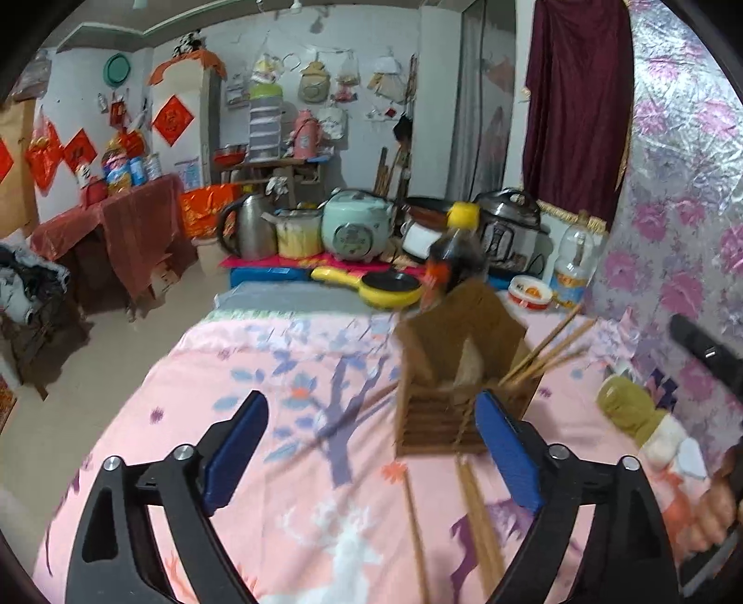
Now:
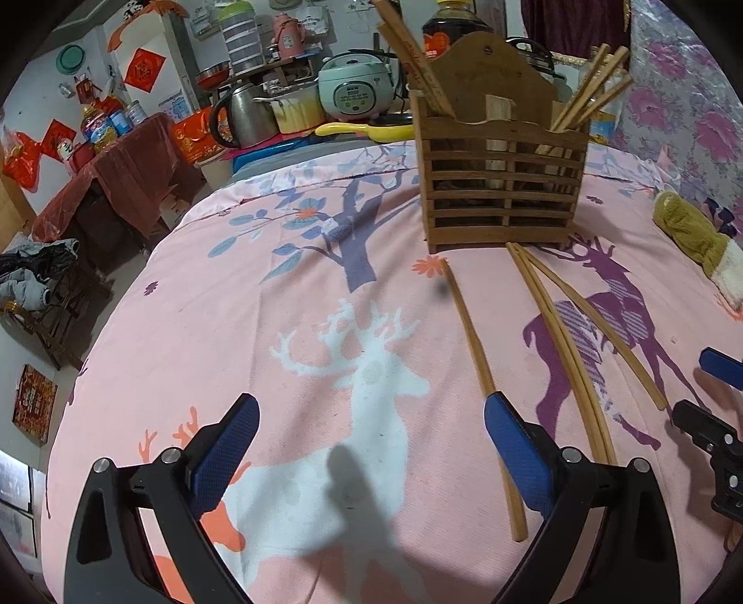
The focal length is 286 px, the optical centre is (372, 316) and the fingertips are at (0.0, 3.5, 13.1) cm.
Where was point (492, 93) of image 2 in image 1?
[470, 337]
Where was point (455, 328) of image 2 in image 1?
[404, 521]
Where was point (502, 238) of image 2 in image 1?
[454, 448]
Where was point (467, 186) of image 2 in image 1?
[434, 413]
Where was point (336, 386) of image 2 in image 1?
[323, 552]
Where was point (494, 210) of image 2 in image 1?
[452, 428]
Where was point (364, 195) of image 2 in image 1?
[349, 384]
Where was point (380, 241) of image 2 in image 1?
[358, 443]
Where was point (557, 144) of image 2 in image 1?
[510, 390]
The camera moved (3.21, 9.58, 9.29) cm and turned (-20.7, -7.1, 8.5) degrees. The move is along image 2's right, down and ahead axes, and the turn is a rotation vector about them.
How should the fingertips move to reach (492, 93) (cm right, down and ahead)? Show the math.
In image 1: (470, 337)
Lens distortion: too large to triangulate
Depth by eye ≈ 17.8 cm
Right of the camera ≈ 10.6 cm
Down from the camera ≈ -19.7 cm
From the fingertips = (right, down, depth) - fingertips = (10.6, -19.7, 17.8) - (0.0, 3.5, 13.1) = (10.6, -23.2, 4.7) cm
Would the fingertips close on that exact spot? no
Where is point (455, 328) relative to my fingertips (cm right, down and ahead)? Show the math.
In image 1: (404, 521)
Lens distortion: too large to triangulate
Depth by eye ≈ 18.4 cm
Right of the camera ≈ 5.5 cm
Down from the camera ≈ 0.8 cm
From the fingertips = (right, down, depth) - fingertips = (5.5, 0.8, 18.4) - (0.0, 3.5, 13.1) = (5.5, -2.7, 5.3) cm
Would the fingertips close on that exact spot? no
